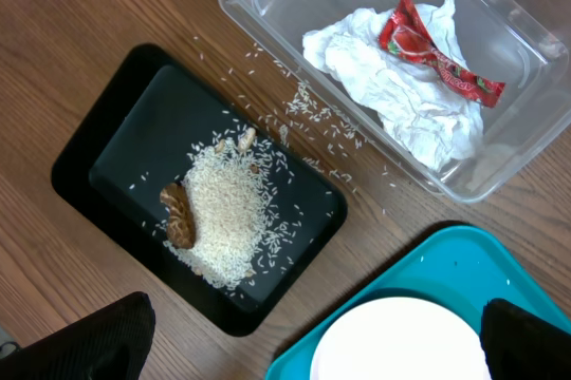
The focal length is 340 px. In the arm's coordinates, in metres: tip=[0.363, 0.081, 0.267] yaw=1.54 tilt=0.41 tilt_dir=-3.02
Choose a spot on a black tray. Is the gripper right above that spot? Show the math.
Black tray: pixel (157, 114)
Where the gripper would land: (336, 211)
Error right in the picture ≈ -0.197 m
Error up in the picture ≈ 0.103 m
Picture right, in the arm's axes = (cos(yaw), sin(yaw)) = (cos(1.54), sin(1.54)) = (0.031, 1.000)
Picture up, in the arm's axes = (-sin(yaw), cos(yaw)) = (-1.000, 0.031)
Move = error right × picture right + error up × picture up = -0.197 × (0.031, 1.000) + 0.103 × (-1.000, 0.031) = (-0.109, -0.194) m
New position = tip + move = (0.363, 0.081) + (-0.109, -0.194) = (0.254, -0.113) m
Distance to move = √((-0.109)² + (-0.194)²) = 0.223 m
Lined up (within 0.02 m)? 0.223 ≥ 0.02, so no
